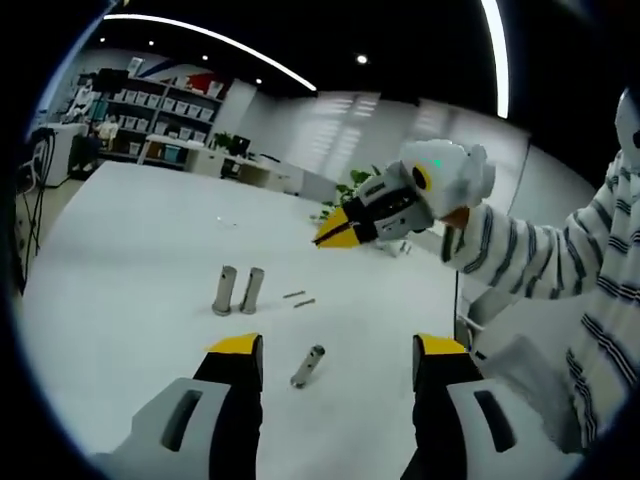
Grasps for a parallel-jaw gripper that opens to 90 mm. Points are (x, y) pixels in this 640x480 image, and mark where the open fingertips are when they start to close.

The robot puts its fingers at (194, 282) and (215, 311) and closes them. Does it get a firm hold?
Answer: No

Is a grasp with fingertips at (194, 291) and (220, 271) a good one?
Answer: No

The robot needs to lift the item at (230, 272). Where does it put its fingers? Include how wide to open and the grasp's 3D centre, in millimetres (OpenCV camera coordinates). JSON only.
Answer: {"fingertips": [[207, 276], [244, 303]], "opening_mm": 64, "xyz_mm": [-136, 56, 235]}

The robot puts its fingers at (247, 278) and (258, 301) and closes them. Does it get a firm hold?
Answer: Yes

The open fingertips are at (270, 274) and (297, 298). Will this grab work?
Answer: No

